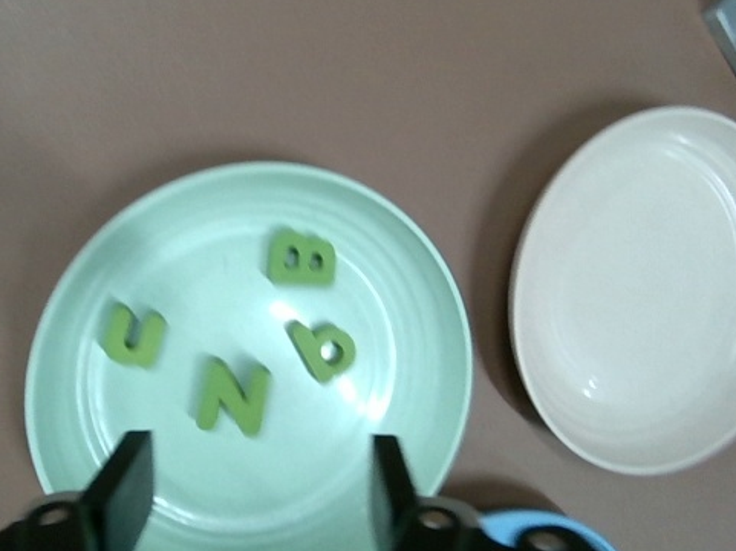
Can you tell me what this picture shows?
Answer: A robot gripper is held over a light green plate with four green letters on it, next to a white plate on a brownish surface.
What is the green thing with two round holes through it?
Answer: It's a green letter B.
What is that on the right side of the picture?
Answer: A white plate
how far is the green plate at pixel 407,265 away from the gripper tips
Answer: roughly 14.5 cm
